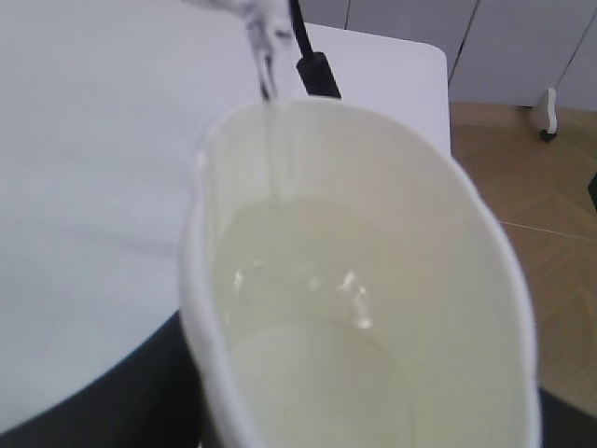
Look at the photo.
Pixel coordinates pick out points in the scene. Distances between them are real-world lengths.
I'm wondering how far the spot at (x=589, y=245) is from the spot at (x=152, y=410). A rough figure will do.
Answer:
1.7 m.
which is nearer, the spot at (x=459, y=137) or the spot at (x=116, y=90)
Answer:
The spot at (x=116, y=90).
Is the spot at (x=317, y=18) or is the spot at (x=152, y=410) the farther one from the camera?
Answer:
The spot at (x=317, y=18).
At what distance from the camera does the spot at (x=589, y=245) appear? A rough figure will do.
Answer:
1.5 m.
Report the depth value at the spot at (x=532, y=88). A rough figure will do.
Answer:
1.8 m.
